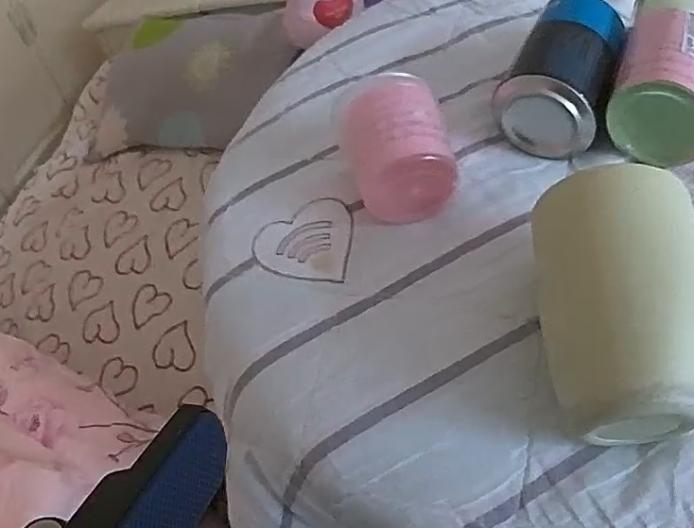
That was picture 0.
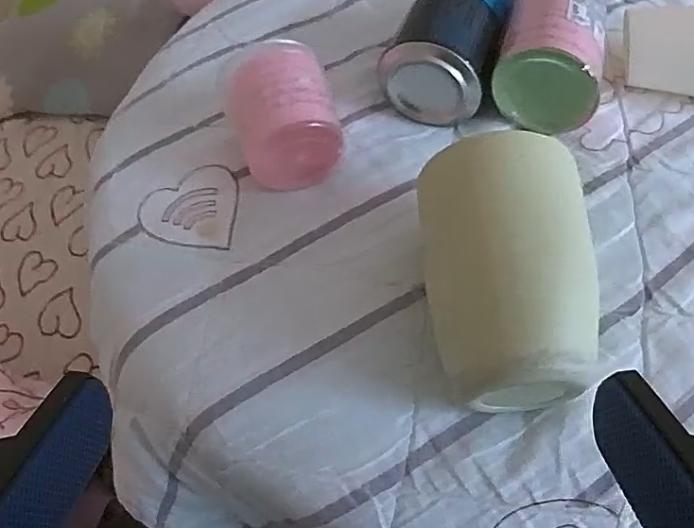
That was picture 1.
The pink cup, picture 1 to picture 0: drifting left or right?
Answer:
Right
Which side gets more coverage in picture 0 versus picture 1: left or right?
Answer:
Left
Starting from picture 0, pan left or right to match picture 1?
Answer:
Right
